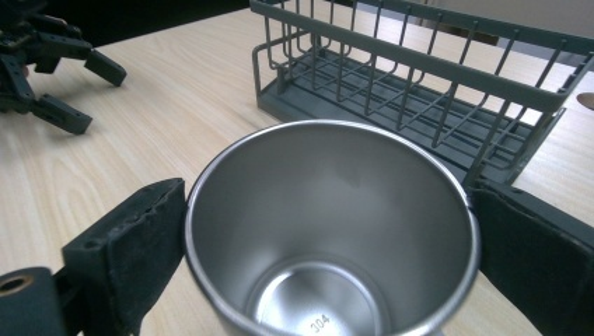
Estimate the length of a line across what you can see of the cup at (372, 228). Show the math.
True size: about 7.7 cm
Opposite edges: (185, 228), (478, 228)
Size in pixels = 478 - 185 = 293 px
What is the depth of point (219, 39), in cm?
46.2
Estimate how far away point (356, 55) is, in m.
0.417
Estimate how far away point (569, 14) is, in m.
1.196
